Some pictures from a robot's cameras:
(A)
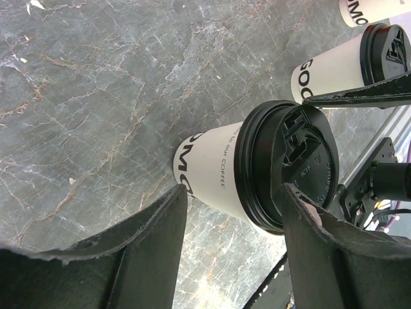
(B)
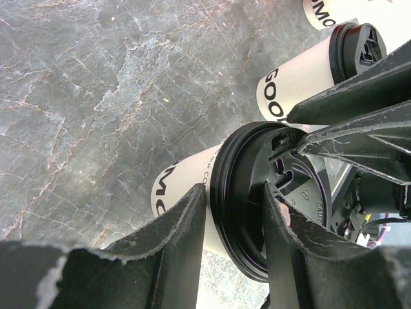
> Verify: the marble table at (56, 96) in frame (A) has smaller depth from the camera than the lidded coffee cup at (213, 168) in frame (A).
No
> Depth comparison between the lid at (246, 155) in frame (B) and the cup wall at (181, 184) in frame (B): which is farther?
cup wall
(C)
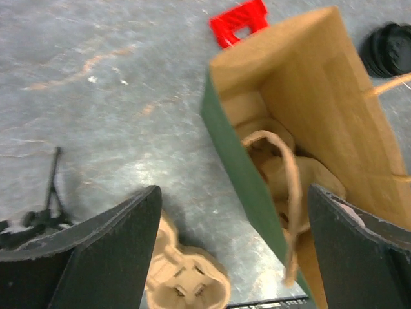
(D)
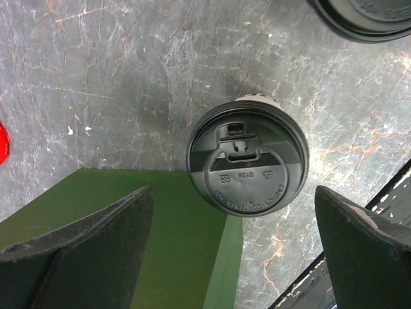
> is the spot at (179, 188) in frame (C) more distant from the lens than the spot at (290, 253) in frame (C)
Yes
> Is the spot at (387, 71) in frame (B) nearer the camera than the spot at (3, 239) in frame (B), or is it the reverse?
spot at (387, 71) in frame (B)
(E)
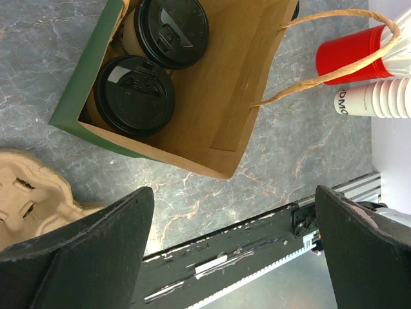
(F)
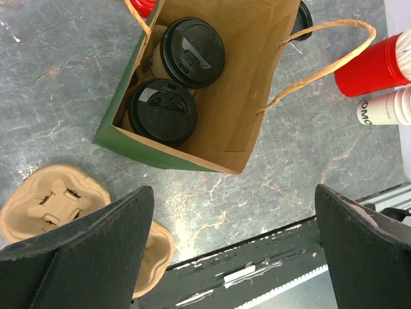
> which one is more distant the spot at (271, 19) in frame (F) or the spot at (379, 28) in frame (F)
spot at (379, 28) in frame (F)
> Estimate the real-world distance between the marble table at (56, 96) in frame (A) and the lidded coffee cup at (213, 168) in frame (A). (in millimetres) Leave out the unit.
130
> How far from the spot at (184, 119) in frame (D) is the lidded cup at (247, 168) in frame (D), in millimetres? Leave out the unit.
144
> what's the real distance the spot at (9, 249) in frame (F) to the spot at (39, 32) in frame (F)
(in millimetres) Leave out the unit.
439
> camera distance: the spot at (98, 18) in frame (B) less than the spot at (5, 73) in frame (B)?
No
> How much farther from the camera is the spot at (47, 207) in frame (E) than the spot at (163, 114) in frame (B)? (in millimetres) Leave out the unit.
100
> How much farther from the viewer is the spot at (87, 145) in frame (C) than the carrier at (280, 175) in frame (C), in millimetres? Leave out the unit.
89
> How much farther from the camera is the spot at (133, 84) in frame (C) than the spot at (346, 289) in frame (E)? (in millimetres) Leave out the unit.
364
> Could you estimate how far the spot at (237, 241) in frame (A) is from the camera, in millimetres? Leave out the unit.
301
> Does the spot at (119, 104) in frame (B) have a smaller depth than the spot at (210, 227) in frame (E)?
Yes
